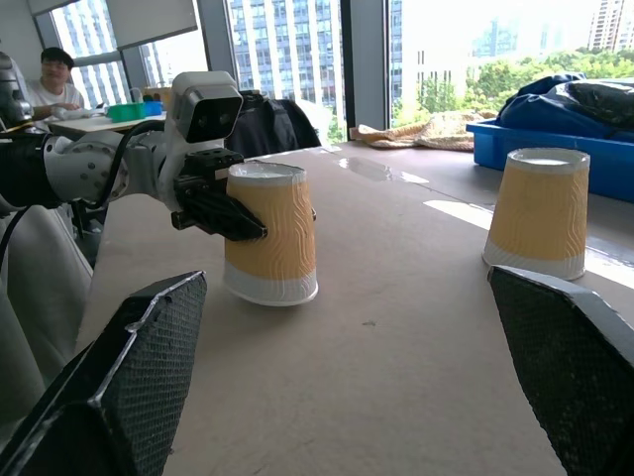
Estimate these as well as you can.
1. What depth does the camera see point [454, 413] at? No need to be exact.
about 19 cm
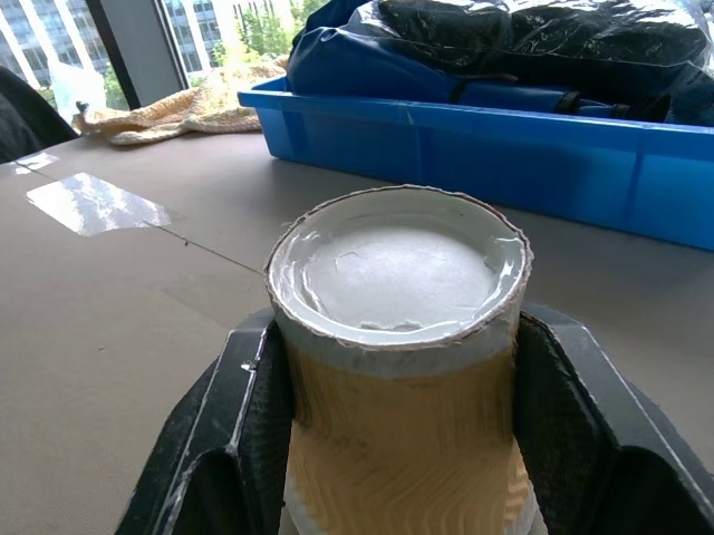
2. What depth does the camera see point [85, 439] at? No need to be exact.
about 17 cm
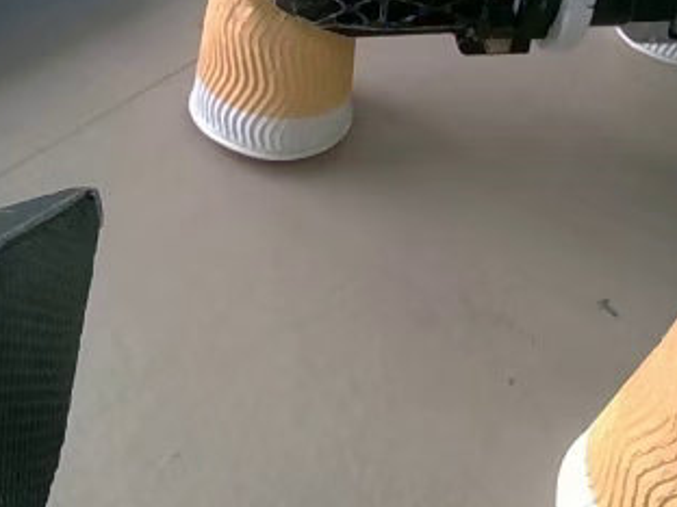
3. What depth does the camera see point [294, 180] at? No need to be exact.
about 35 cm
